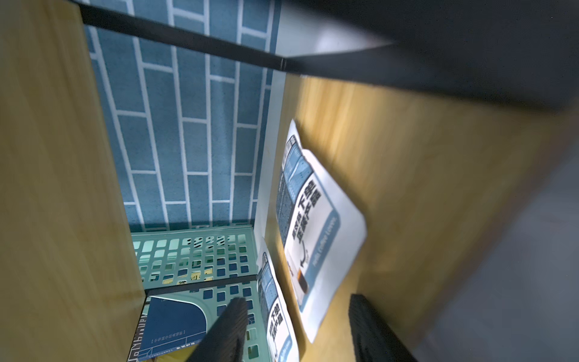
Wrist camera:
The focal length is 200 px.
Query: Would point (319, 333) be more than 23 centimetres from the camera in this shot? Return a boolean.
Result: false
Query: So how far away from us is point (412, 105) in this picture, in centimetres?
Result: 7.1 centimetres
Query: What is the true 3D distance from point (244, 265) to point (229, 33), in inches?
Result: 13.8 inches
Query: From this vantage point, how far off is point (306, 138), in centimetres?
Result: 15.3 centimetres
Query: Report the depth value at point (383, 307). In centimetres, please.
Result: 8.3 centimetres
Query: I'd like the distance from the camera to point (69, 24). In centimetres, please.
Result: 13.1 centimetres
